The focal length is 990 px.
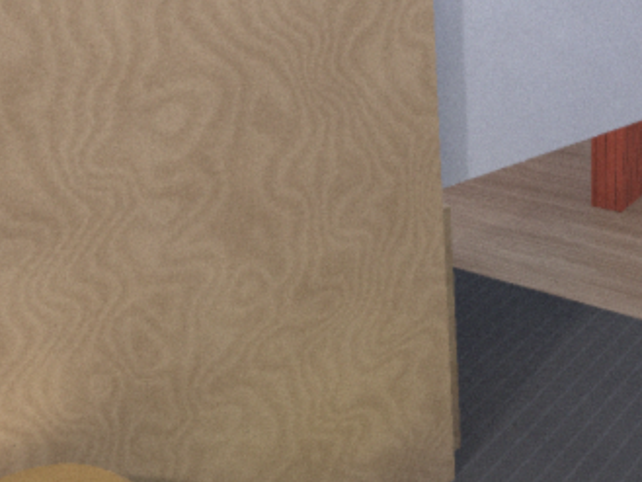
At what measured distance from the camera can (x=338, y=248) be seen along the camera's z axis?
0.42m

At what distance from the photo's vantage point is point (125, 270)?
1.216ft

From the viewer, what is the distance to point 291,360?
42.6 centimetres

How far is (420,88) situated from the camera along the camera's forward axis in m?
0.42

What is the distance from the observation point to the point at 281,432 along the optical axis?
1.429 ft

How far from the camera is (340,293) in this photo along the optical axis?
429mm

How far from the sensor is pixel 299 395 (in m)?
0.43

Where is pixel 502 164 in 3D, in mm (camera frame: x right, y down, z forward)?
(88, -37, 473)

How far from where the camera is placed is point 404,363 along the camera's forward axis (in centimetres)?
46.3

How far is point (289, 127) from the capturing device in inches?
15.28
